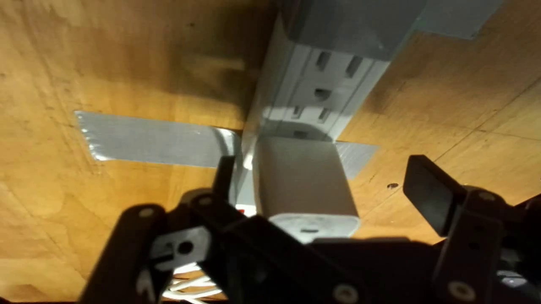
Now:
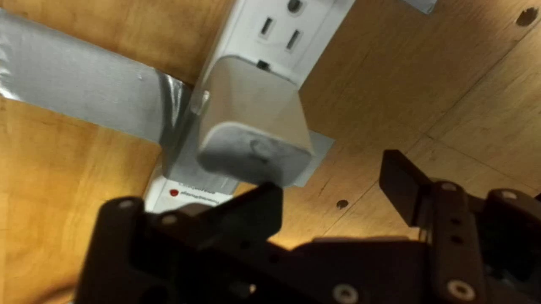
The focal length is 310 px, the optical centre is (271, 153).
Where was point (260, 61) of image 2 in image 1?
[296, 131]
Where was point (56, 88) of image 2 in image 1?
[135, 149]
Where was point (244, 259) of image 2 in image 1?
on the gripper
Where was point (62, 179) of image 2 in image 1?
[155, 197]
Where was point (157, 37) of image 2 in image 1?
[204, 106]
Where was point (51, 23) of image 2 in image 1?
[120, 112]
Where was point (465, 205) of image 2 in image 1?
on the gripper
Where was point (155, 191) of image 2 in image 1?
hidden
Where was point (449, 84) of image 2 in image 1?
[501, 89]
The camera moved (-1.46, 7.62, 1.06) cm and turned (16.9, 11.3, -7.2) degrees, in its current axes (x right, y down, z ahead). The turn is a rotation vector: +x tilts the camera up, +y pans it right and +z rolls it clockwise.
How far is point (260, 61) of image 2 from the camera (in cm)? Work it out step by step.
Same point in image 1: (296, 131)
Lens distortion: small
Without the rotation = (296, 131) rotated by (-16.9, -11.3, 7.2) degrees = (231, 223)
Shift in y = 223 − 61 = 162 px
Pixels from centre = 223 − 153 = 70 px
Depth = (focal length × move down − pixels from centre × move ahead) ÷ shift = (310 × 7.62 − 70 × 1.06) ÷ 162 = (2362.2 − 74.2) ÷ 162 = 2288 ÷ 162 = 14.1 cm
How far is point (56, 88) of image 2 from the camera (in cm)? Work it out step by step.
Same point in image 1: (135, 149)
Lens distortion: small
Without the rotation = (135, 149) rotated by (-16.9, -11.3, 7.2) degrees = (43, 224)
Shift in y = 224 − 88 = 136 px
Pixels from centre = 224 − 153 = 71 px
Depth = (focal length × move down − pixels from centre × move ahead) ÷ shift = (310 × 7.62 − 71 × 1.06) ÷ 136 = (2362.2 − 75.26) ÷ 136 = 2286.94 ÷ 136 = 16.8 cm
